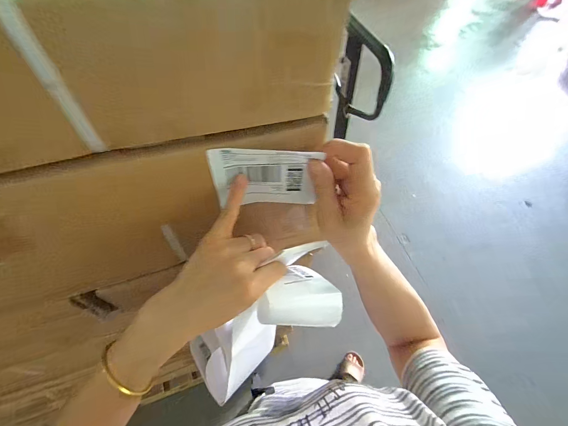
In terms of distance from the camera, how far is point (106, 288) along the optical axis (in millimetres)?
341

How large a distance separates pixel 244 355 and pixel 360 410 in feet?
0.470

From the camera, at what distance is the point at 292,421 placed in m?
0.275

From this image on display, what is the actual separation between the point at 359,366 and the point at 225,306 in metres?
1.264

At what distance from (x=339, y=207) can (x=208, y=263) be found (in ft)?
0.432

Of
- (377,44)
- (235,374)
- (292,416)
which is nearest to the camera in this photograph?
(292,416)

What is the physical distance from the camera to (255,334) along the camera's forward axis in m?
0.343

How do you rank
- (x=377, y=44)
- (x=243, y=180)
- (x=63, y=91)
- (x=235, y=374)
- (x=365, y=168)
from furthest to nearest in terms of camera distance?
1. (x=377, y=44)
2. (x=235, y=374)
3. (x=243, y=180)
4. (x=365, y=168)
5. (x=63, y=91)

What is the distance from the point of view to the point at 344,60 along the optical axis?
0.796m

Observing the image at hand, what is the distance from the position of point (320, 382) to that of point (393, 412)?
0.985 ft

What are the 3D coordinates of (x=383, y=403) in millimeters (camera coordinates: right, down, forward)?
(101, 194, 276)

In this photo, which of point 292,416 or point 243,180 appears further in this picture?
point 292,416

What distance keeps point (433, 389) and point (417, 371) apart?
31 millimetres

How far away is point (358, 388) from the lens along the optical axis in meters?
0.298

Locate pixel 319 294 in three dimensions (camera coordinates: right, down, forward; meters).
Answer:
(0.040, 0.092, 0.308)

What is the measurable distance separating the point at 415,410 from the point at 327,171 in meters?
0.253

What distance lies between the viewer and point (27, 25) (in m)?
0.137

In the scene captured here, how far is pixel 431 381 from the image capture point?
0.294 meters

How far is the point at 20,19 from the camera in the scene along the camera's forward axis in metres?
0.135

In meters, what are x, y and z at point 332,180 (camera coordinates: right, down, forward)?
(0.043, -0.029, 0.244)

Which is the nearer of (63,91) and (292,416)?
(63,91)

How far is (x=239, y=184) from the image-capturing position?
9.92 inches
